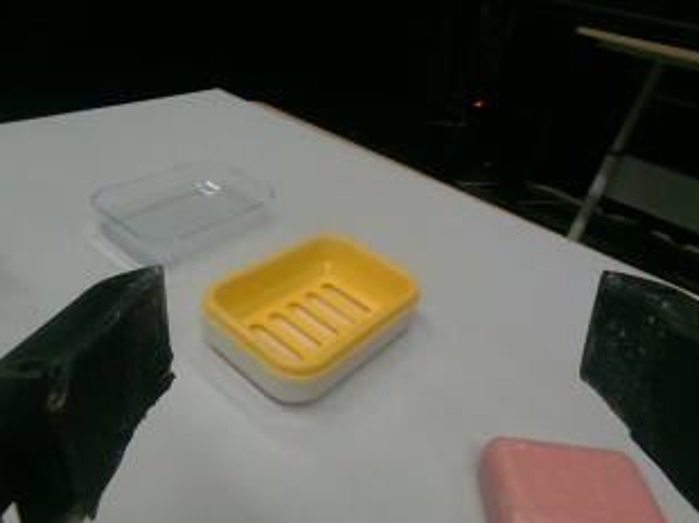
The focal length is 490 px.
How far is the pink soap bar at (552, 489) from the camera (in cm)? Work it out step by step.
True size ≈ 7.7 cm
Opposite edges: (483, 489), (648, 489)
Size in pixels = 648 - 483 = 165 px
Distance = focal length × true size / size in pixels = 490 × 7.7 / 165 = 22.9 cm
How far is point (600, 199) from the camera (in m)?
1.785
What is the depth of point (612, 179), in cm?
173.5
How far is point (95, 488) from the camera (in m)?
0.067
